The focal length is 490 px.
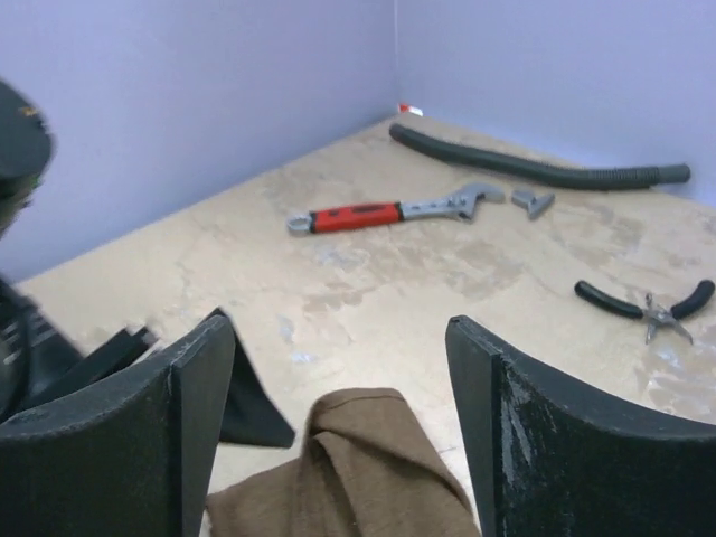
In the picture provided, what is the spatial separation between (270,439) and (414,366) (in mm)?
191

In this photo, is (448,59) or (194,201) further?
(448,59)

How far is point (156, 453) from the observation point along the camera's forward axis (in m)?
0.09

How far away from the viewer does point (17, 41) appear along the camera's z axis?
1.606 feet

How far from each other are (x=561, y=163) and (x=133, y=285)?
546mm

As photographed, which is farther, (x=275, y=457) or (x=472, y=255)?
(x=472, y=255)

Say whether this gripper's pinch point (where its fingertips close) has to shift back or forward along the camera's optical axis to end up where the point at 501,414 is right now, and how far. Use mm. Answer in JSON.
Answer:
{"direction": "back", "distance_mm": 48}

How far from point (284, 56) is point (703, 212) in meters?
0.56

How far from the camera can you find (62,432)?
0.198ft

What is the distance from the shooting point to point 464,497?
29.6 cm

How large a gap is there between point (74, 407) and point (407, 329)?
367mm

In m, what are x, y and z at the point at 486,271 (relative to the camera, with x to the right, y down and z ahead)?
(0.127, 0.003, 0.485)

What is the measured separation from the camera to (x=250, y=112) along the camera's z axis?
696 mm

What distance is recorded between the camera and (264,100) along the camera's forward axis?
0.70 metres

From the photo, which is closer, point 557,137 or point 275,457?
point 275,457

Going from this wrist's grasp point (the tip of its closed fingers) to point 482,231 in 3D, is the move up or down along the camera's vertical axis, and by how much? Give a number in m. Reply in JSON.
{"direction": "up", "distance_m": 0.059}

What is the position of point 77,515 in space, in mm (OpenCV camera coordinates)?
(-38, 34, 64)

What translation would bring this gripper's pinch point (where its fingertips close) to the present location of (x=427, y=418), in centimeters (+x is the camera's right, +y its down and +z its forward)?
(5.7, 9.4, 21.0)

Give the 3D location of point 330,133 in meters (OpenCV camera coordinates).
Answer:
(-0.046, -0.223, 0.807)

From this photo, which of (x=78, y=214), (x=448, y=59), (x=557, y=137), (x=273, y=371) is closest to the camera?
(x=273, y=371)

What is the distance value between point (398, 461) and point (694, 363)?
0.25 m

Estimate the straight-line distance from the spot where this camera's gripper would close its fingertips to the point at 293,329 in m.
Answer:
0.30

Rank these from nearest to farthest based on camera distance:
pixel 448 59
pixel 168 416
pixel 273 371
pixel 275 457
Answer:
pixel 168 416 → pixel 275 457 → pixel 273 371 → pixel 448 59

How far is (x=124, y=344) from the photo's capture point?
0.22 metres

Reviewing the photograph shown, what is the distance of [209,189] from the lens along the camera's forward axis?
70.2cm

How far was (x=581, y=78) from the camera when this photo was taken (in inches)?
24.06

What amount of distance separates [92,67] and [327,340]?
0.42 m
